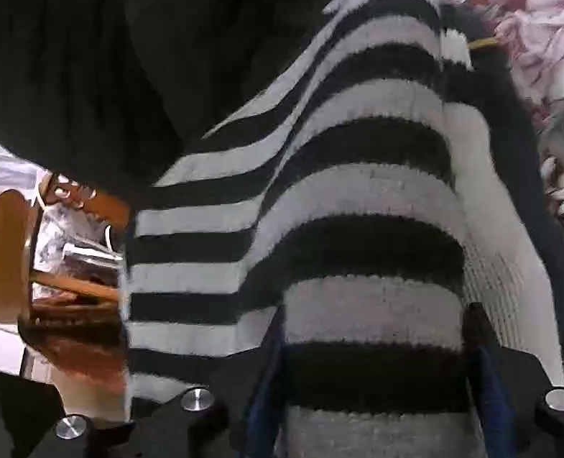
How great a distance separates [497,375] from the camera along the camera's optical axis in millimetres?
77

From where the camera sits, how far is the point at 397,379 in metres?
0.086

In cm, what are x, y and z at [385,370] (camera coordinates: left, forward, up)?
(-2.1, 8.7, -3.0)

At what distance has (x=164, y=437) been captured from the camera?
2.81 inches

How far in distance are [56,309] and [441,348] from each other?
102.5 centimetres

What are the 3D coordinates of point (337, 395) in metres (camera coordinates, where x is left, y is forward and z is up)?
(-0.010, 0.089, -0.035)

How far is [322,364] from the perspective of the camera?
0.091 meters

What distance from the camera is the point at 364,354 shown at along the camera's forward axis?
89 millimetres

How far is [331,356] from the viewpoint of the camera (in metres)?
0.091

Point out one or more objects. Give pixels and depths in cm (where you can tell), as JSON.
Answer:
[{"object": "dark garment", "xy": [44, 18]}, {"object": "striped sweater", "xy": [375, 291], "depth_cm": 9.3}]

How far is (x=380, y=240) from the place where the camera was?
9.7 centimetres

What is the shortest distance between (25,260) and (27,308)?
4.10 inches

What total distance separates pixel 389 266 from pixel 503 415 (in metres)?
0.041

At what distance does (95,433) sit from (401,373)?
0.064m

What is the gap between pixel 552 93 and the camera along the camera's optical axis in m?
0.199
